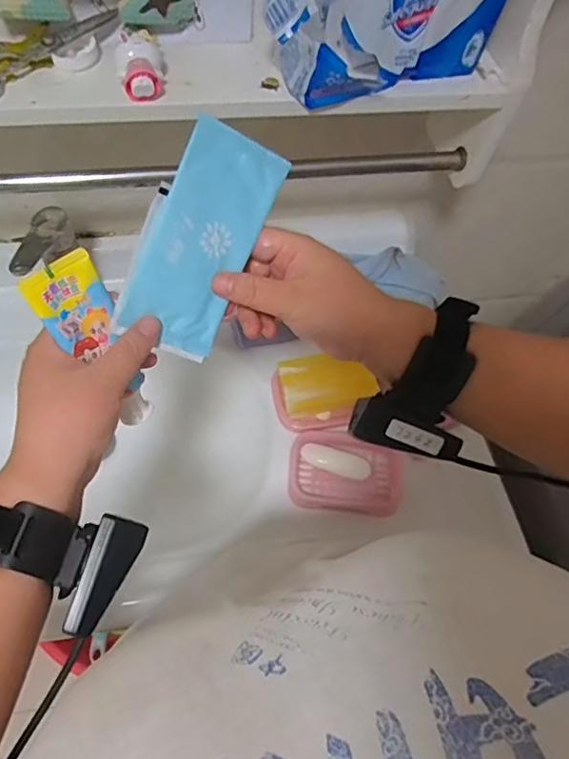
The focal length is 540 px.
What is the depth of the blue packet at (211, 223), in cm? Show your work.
Endpoints: (250, 139), (161, 347)
Real size ≈ 14.4 cm
Apparent size = sqrt((250 - 161)^2 + (347 - 139)^2) = 226 px
Distance = focal length * real size / apparent size = 540 * 14.4 / 226 = 34.4 cm
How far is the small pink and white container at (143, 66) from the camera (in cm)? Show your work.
Endpoints: (134, 32), (147, 102)
Real size ≈ 5.8 cm
Apparent size = sqrt((147 - 134)^2 + (102 - 32)^2) = 71 px
Distance = focal length * real size / apparent size = 540 * 5.8 / 71 = 44.1 cm
